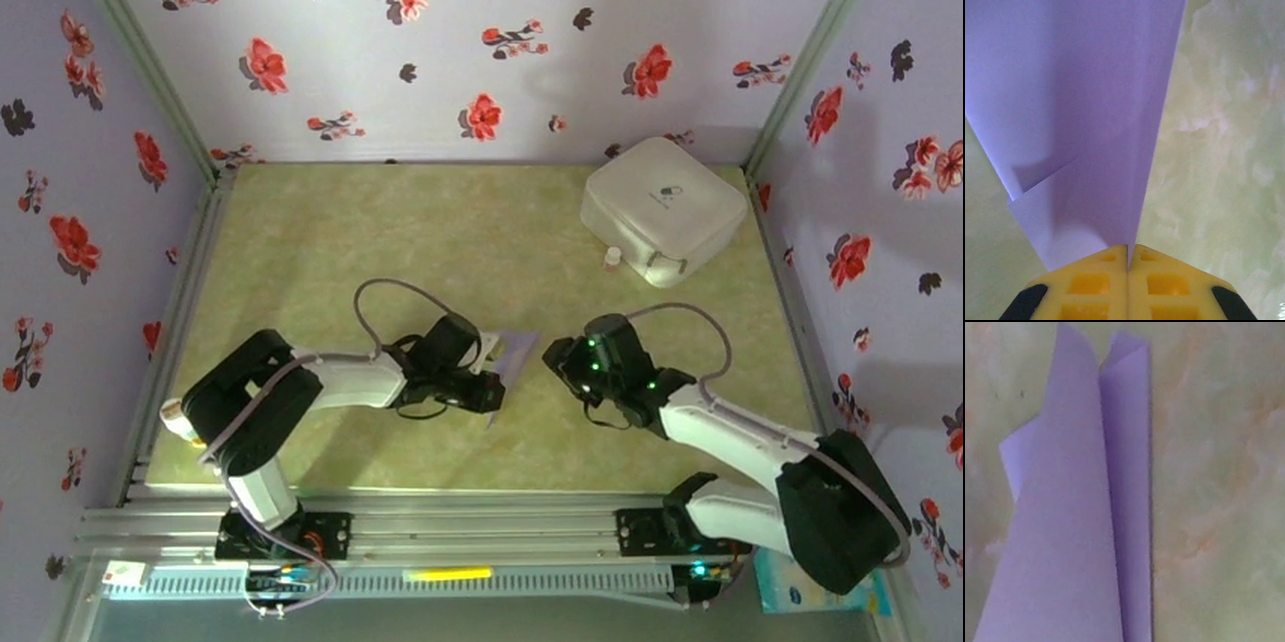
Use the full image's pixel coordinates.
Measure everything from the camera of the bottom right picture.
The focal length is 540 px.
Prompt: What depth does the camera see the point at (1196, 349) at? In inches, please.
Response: About 6.0 inches.

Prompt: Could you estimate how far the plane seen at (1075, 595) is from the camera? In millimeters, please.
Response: About 173 millimeters.

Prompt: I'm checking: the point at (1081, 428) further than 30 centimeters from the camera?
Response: No.

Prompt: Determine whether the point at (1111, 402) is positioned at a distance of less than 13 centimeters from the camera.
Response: No.

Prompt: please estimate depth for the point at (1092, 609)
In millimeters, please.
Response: About 174 millimeters.

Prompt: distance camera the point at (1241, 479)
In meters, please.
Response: About 0.147 meters.

